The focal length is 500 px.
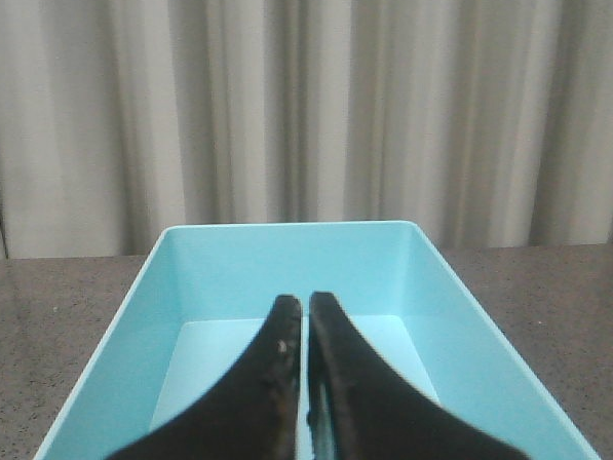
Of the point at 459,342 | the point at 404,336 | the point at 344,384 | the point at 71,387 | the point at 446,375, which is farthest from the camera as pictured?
the point at 404,336

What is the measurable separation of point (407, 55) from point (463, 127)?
12.6 centimetres

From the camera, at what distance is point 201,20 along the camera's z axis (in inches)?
24.32

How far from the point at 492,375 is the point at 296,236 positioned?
227 mm

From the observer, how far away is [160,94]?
0.614 metres

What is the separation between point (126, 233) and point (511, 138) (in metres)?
0.529

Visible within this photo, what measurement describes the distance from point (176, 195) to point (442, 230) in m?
0.363

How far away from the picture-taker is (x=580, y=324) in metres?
0.526

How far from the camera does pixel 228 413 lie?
0.066 meters

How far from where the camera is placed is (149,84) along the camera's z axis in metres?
0.614

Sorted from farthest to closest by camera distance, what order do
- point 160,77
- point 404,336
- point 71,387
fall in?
point 160,77
point 404,336
point 71,387

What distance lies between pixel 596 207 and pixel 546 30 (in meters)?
0.255

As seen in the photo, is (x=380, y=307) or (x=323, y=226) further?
(x=380, y=307)

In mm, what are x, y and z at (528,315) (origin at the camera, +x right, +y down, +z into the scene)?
(233, 90, 542)

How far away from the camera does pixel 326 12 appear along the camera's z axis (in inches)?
23.84

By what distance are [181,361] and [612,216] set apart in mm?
603

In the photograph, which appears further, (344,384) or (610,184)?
(610,184)

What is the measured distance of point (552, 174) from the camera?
71.0 centimetres

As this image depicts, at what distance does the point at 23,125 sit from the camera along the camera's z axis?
1.993 feet

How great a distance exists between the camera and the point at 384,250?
0.496 m

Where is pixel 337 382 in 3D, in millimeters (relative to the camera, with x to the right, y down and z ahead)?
(4, 22, 75)

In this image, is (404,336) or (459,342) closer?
(459,342)

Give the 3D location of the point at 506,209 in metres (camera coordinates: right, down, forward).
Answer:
(0.276, -0.028, 0.704)
